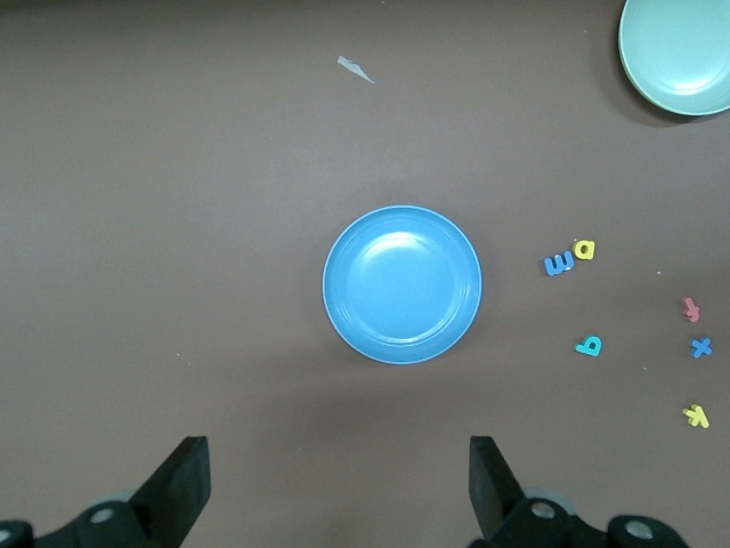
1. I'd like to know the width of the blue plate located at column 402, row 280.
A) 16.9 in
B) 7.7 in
B)
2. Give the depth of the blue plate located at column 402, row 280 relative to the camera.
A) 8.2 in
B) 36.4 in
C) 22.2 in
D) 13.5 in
C)
